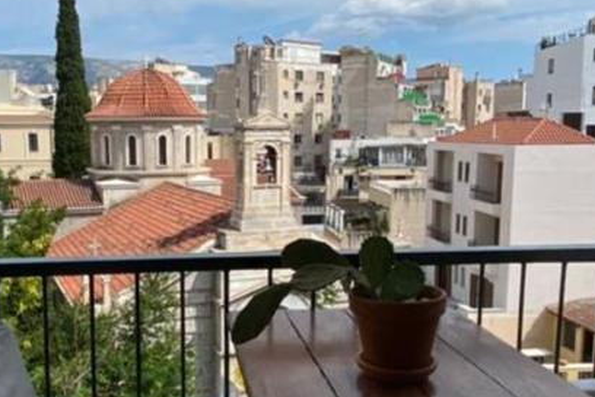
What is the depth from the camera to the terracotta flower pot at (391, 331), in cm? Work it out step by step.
Edges: (397, 299), (397, 386)
Physical span across the line of sight ~ 17.2 cm
Span in the image = 386 - 299 = 87 px
Focal length ~ 730 px
Distance = focal length * physical span / span in the image = 730 * 17.2 / 87 = 144.3 cm
